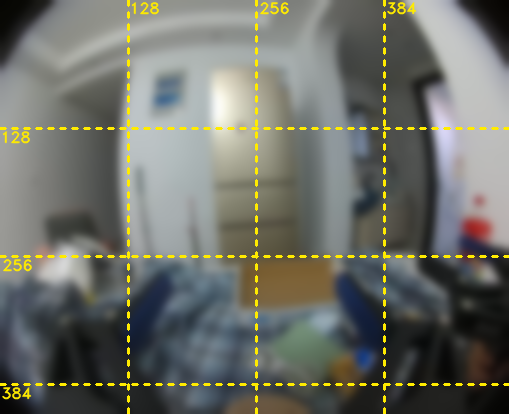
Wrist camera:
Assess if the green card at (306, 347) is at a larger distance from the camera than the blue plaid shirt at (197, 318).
No
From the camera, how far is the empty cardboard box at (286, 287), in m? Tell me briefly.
Around 0.409m.
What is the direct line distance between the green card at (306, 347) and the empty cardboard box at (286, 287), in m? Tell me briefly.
Close to 0.206m.
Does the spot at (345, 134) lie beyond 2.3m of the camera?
No
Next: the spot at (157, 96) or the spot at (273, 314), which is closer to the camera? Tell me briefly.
The spot at (273, 314), it seems.
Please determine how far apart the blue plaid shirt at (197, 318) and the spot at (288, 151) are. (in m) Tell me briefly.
About 1.106m.
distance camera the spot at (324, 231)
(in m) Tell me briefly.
1.423m.
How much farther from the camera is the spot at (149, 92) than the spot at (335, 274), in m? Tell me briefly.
Close to 0.973m.
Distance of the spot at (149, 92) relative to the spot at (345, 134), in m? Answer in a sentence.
I get 1.807m.
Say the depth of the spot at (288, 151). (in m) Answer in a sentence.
The camera is 1.182m from the spot at (288, 151).
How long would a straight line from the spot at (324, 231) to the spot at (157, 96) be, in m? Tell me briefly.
Best guess: 1.913m.
